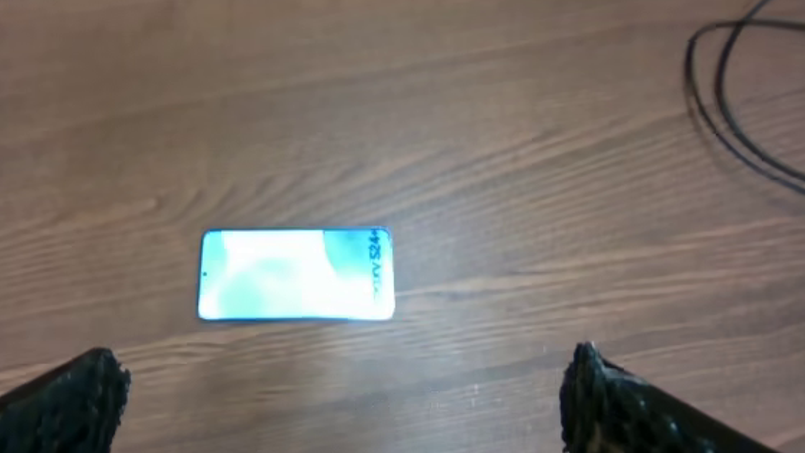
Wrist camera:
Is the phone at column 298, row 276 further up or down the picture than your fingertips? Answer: up
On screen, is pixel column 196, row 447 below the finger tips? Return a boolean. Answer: true
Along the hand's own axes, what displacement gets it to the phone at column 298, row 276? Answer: 4.2 cm to the left, then 14.6 cm down, then 24.9 cm forward
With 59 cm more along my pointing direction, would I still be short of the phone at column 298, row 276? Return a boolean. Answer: false
